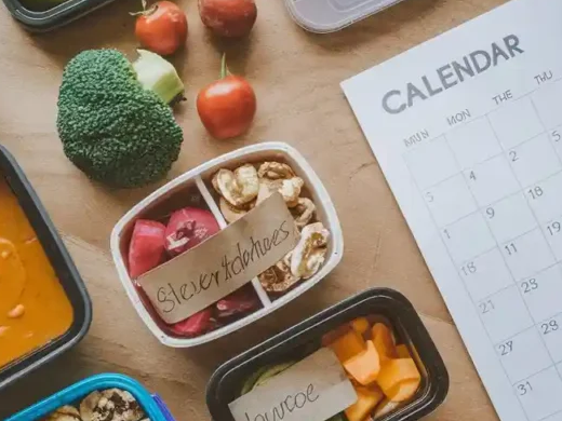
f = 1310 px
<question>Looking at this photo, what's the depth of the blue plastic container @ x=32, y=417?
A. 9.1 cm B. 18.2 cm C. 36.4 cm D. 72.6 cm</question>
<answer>D</answer>
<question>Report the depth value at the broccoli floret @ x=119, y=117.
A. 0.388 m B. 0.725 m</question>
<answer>B</answer>
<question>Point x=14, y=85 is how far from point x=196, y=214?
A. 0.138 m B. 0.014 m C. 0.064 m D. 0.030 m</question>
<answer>A</answer>
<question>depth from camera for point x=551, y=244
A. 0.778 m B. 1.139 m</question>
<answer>A</answer>
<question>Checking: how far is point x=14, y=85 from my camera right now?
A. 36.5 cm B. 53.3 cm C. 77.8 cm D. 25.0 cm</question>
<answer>C</answer>
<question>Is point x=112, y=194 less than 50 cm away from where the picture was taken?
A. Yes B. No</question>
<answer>B</answer>
